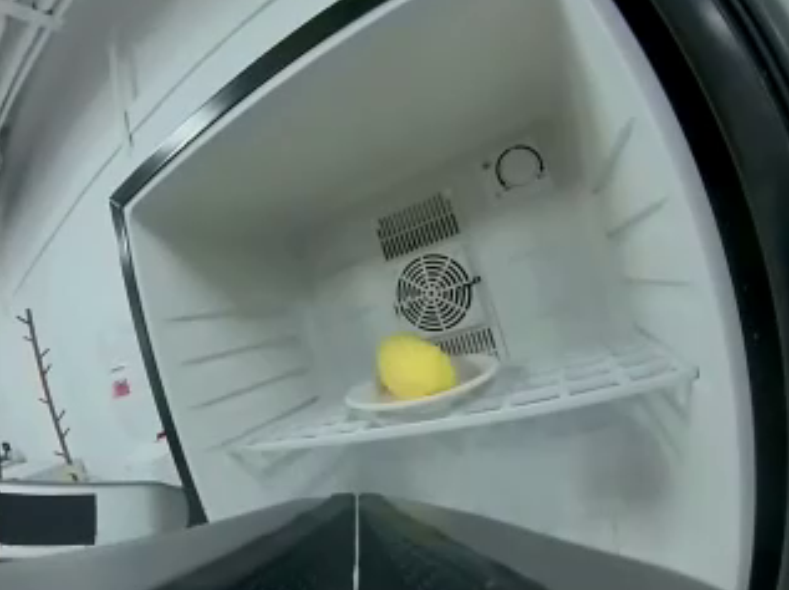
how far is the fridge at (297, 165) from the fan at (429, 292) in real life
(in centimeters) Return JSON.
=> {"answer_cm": 18.0}
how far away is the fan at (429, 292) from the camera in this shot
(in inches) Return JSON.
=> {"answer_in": 15.1}
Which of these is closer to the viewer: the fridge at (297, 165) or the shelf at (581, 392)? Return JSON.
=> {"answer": "shelf"}
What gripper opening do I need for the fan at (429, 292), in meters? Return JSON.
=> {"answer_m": 0.083}
